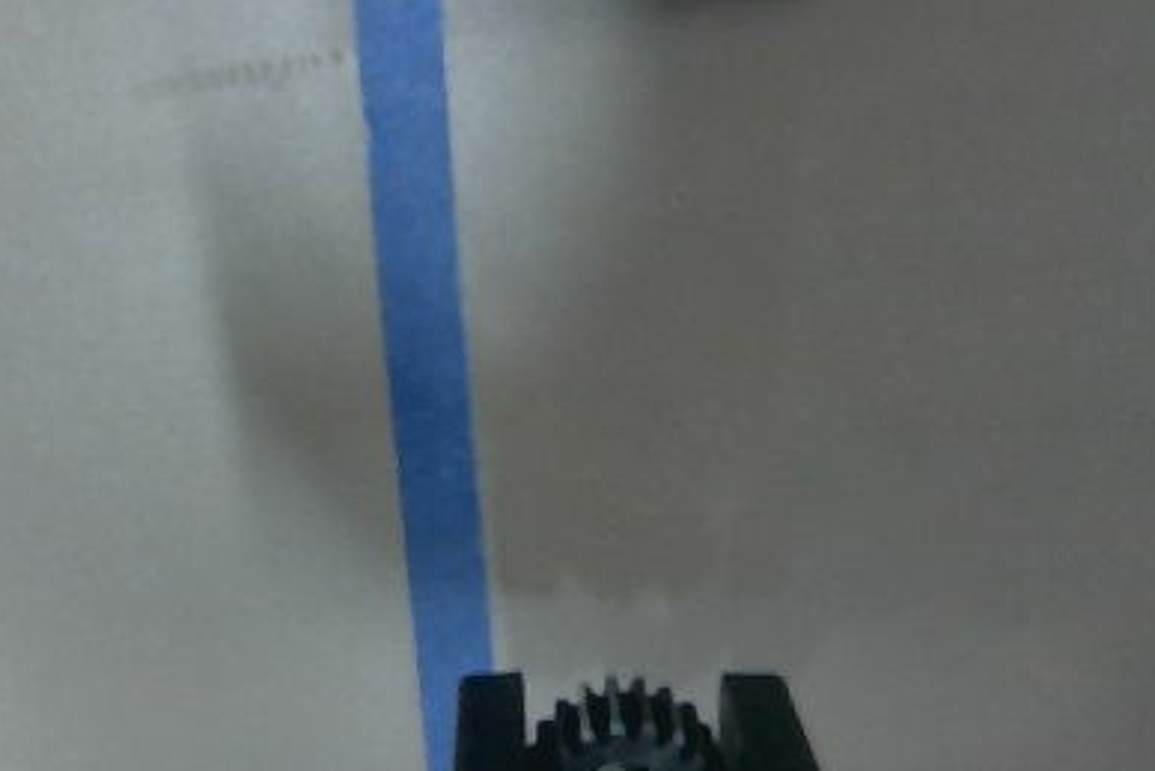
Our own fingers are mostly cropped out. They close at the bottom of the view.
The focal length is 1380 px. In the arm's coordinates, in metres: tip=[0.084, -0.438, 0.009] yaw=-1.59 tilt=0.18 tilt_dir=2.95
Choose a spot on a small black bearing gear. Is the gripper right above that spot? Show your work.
Small black bearing gear: pixel (629, 766)
Spot straight below the gripper: (620, 758)
Error right in the picture ≈ 0.001 m
Error up in the picture ≈ 0.005 m
Picture right, in the arm's axes = (cos(yaw), sin(yaw)) = (cos(-1.59), sin(-1.59)) = (-0.019, -1.000)
Picture up, in the arm's axes = (-sin(yaw), cos(yaw)) = (1.000, -0.019)
Move = error right × picture right + error up × picture up = 0.001 × (-0.019, -1.000) + 0.005 × (1.000, -0.019) = (0.005, -0.001) m
Goal = tip + move = (0.084, -0.438) + (0.005, -0.001) = (0.089, -0.439) m
Distance to move = √(0.005² + (-0.001)²) = 0.005 m
Lined up (within 0.02 m)? 0.005 < 0.02, so yes
